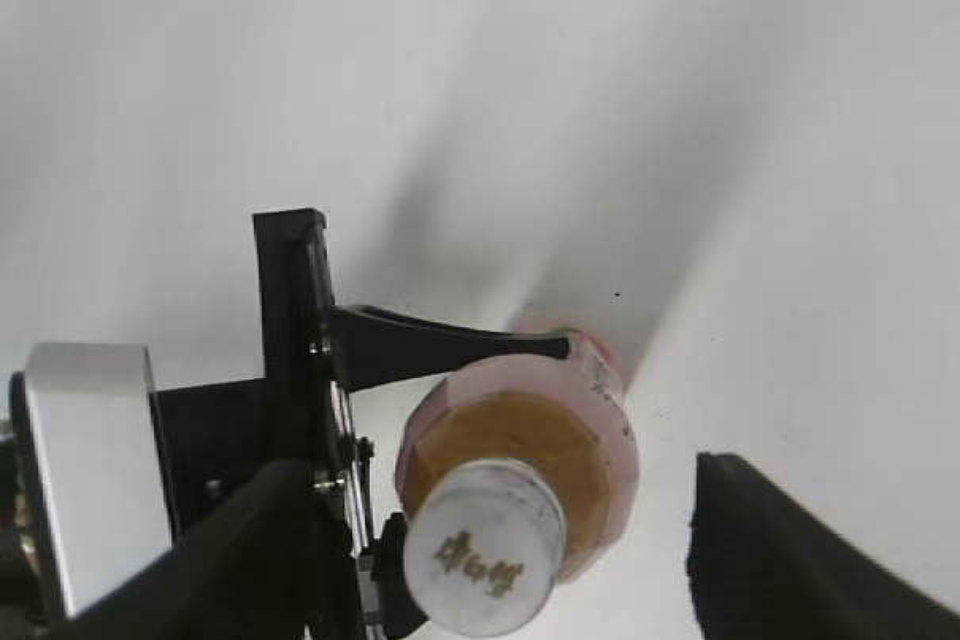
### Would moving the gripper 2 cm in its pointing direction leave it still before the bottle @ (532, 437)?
Yes

